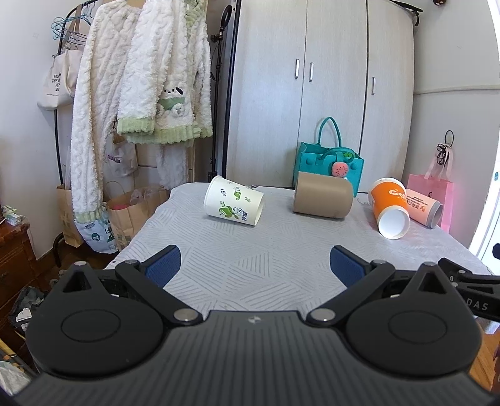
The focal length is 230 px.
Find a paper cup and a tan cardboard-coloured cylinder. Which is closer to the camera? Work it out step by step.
Paper cup: pixel (230, 200), depth ≈ 33.5 cm
Tan cardboard-coloured cylinder: pixel (320, 195), depth ≈ 38.2 cm
Comparison: 33.5 < 38.2
Closer: paper cup
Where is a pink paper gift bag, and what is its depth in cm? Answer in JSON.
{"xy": [438, 186], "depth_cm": 81.2}
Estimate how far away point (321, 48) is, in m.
0.931
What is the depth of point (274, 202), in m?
0.455
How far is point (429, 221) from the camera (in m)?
0.386
